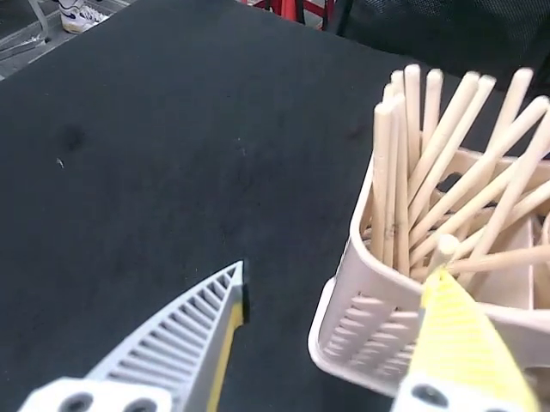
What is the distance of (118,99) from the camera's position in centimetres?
46.0

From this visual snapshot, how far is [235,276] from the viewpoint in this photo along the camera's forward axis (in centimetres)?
12.1

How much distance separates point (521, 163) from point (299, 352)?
0.697ft

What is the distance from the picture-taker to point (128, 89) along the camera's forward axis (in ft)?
1.536

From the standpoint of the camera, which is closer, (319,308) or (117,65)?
(319,308)

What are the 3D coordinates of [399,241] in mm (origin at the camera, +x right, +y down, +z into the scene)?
(72, 22, 210)

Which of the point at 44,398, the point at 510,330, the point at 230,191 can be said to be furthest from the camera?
the point at 230,191

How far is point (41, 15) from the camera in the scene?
1.540 metres

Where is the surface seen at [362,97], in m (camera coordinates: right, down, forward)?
(0.118, -0.127, 0.476)

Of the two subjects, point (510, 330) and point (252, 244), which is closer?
point (510, 330)

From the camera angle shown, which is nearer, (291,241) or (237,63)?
(291,241)

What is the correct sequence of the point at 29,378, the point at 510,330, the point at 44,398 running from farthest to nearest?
the point at 29,378 > the point at 510,330 > the point at 44,398

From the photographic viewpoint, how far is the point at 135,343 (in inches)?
3.61

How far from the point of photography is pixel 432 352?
0.092 metres

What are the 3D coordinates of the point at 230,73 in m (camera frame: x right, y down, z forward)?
(-0.043, -0.161, 0.489)

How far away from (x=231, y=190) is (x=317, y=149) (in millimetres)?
108

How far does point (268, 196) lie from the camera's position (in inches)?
15.53

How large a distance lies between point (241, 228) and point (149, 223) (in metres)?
0.088

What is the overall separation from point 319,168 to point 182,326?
1.089ft

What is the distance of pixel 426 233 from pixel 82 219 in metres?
0.307

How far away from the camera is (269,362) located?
1.014 ft

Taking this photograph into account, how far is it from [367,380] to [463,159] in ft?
0.562

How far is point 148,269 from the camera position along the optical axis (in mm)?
348
